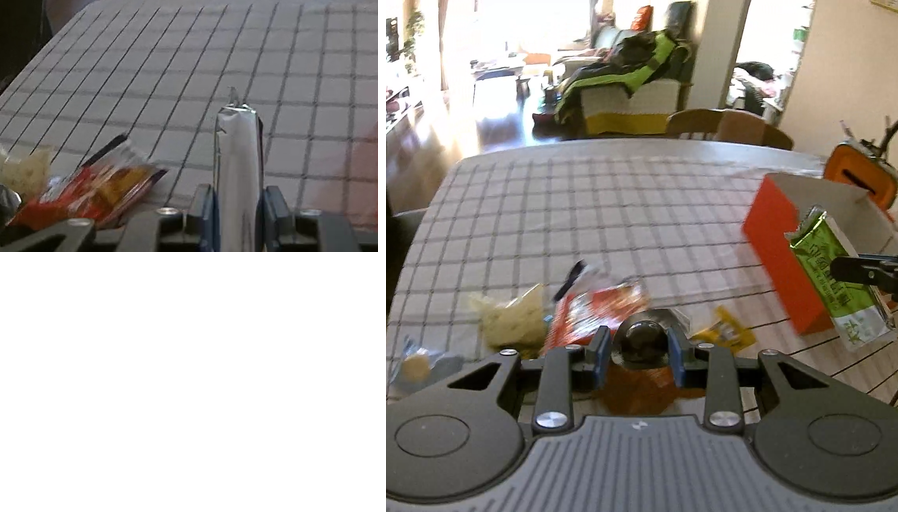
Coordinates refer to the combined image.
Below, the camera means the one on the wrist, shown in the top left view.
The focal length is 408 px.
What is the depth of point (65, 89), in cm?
50.5
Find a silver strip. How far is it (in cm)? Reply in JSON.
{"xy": [238, 182], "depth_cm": 12.0}
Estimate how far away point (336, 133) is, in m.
0.377
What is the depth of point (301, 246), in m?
0.091
